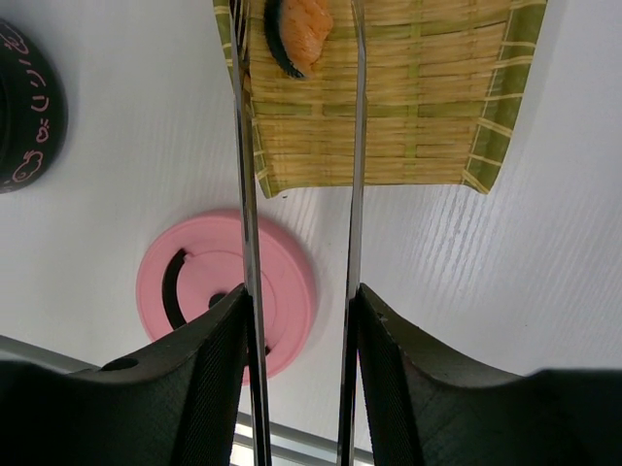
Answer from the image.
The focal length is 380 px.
Query: Estimate the real-world distance between the yellow tray at pixel x=418, y=116 and the lid at pixel x=199, y=291. A rough figure will do. Reply in plain English.
Result: The estimated distance from the lid at pixel x=199, y=291 to the yellow tray at pixel x=418, y=116 is 17 cm.
Query: I'd like to know the distance between the spot at pixel x=568, y=311 and the spot at pixel x=399, y=122. A rough figure will do. Reply in plain English.
Result: Straight-line distance, the spot at pixel x=568, y=311 to the spot at pixel x=399, y=122: 16 cm.
Query: The spot at pixel x=568, y=311 — depth? A rough figure will do. Reply in plain English.
Result: By my estimate, the spot at pixel x=568, y=311 is 24 cm from the camera.
Query: how far away is the yellow tray at pixel x=418, y=116 from the camera in this shot
A rough figure will do. Reply in plain English.
Result: Relative to the camera, the yellow tray at pixel x=418, y=116 sits at a depth of 21 cm.
Query: what's the real distance the spot at pixel x=128, y=374 to the spot at pixel x=194, y=261
A rough figure will do. Reply in plain English.
Result: The actual distance between the spot at pixel x=128, y=374 and the spot at pixel x=194, y=261 is close to 19 cm.
Query: Given the spot at pixel x=128, y=374 and the spot at pixel x=276, y=222, return the one closer to the camera. Reply in plain English.
Result: Of the two, the spot at pixel x=128, y=374 and the spot at pixel x=276, y=222, the one nearest the camera is the spot at pixel x=128, y=374.
Query: In terms of distance from the camera, does the lid at pixel x=199, y=291 exceed the spot at pixel x=399, y=122? (Y/N)
Result: Y
Query: Can you tell how far the spot at pixel x=248, y=411 is from the camera? A rough figure will do. Reply in plain English.
Result: In camera coordinates, the spot at pixel x=248, y=411 has a depth of 29 cm.
